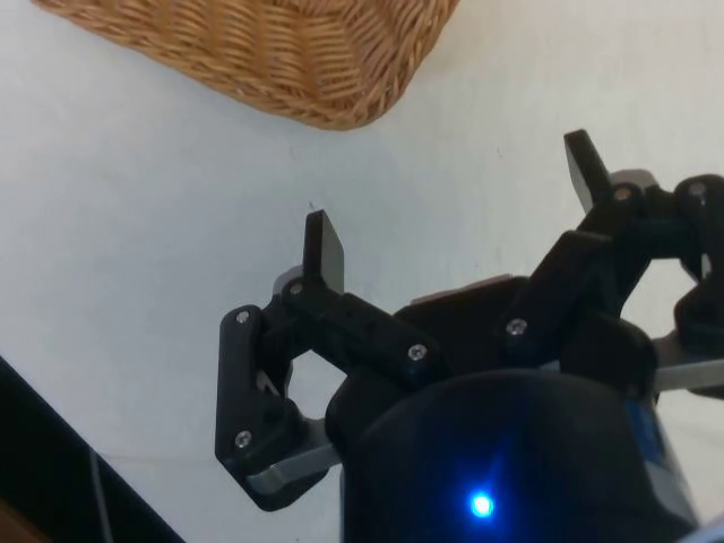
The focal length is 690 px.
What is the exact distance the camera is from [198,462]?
0.67 metres

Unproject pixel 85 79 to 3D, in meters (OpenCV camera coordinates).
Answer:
(-0.160, -0.118, 0.399)

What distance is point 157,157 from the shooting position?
0.43m

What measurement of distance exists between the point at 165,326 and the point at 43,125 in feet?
0.59

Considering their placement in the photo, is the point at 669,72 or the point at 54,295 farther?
the point at 54,295

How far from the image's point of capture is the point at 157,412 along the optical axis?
612 mm

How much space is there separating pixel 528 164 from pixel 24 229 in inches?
13.39

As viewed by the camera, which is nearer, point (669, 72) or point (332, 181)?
point (669, 72)

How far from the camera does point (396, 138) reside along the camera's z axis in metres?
0.42

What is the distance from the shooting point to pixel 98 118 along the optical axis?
0.42m

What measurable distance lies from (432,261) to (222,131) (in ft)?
0.56

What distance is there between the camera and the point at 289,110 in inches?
13.49

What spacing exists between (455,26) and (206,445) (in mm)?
442

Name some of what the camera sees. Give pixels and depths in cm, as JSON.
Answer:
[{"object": "basket", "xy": [294, 57], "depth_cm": 34.9}]

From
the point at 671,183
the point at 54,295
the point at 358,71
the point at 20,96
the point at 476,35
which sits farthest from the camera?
the point at 54,295

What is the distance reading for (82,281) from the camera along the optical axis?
19.90 inches

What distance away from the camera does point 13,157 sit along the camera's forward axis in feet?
1.43

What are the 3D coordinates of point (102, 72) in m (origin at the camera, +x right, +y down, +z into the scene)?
(-0.149, -0.121, 0.396)
